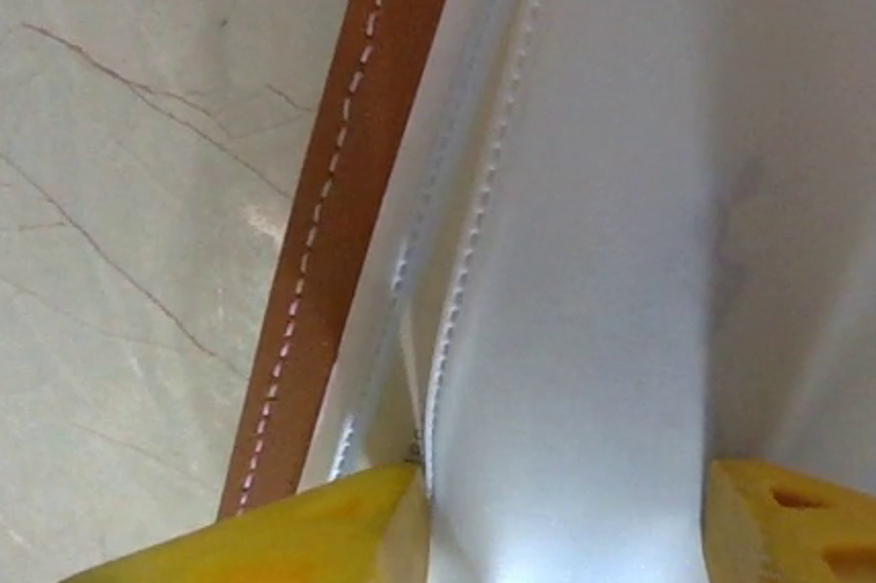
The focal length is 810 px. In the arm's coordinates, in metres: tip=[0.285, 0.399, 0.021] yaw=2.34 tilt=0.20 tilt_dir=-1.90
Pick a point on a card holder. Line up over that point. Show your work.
Card holder: at (351, 121)
Going straight down, the gripper lands at: (568, 489)
Error right in the picture ≈ -0.023 m
Error up in the picture ≈ 0.043 m
Picture right, in the arm's axes = (cos(yaw), sin(yaw)) = (cos(2.34), sin(2.34)) = (-0.696, 0.718)
Picture up, in the arm's axes = (-sin(yaw), cos(yaw)) = (-0.718, -0.696)
Move = error right * picture right + error up * picture up = -0.023 * (-0.696, 0.718) + 0.043 * (-0.718, -0.696) = (-0.015, -0.046) m
New position = tip + move = (0.285, 0.399) + (-0.015, -0.046) = (0.270, 0.353) m
Length of the move = sqrt((-0.015)^2 + (-0.046)^2) = 0.048 m
Already lined up (within 0.02 m)? 0.048 >= 0.02, so no
